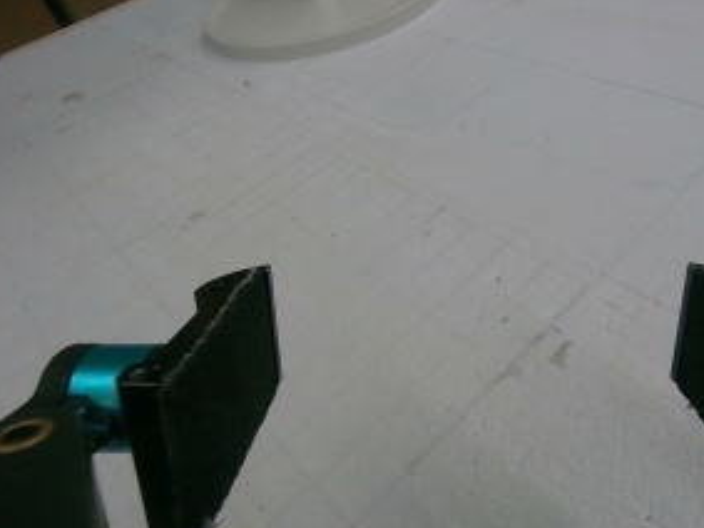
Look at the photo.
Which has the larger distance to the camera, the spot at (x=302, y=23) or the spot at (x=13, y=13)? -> the spot at (x=13, y=13)
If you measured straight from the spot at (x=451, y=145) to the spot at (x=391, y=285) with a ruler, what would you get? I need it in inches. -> around 3.9 inches
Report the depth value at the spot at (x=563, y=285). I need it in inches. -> around 7.8 inches
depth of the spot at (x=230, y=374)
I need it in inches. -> around 3.3 inches
